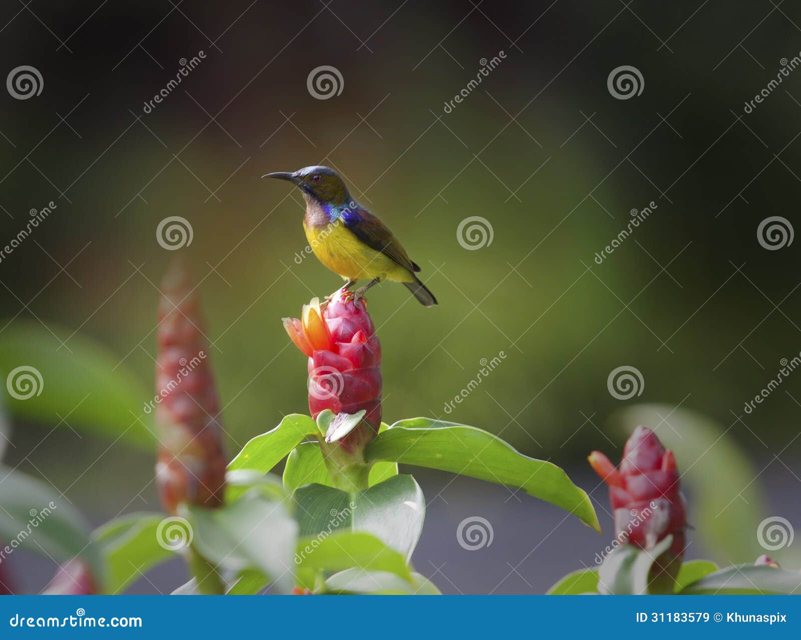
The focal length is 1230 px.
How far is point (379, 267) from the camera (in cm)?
88.4
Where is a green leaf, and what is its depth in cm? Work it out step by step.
Position in the image: (479, 461)
Opposite edges: (380, 434), (591, 503)
Size in pixels = sqrt((591 - 380)^2 + (503 - 434)^2) = 222 px
Real size: about 11.3 cm
Distance = focal length * real size / size in pixels = 1230 * 11.3 / 222 = 62.6 cm
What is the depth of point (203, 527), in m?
0.526
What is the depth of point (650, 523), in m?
0.586
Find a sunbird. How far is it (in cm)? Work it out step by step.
Position in the image: (352, 235)
Opposite edges: (283, 171), (427, 306)
Size in pixels = sqrt((427 - 283)^2 + (306 - 171)^2) = 197 px
Real size: about 13.9 cm
Distance = focal length * real size / size in pixels = 1230 * 13.9 / 197 = 86.8 cm
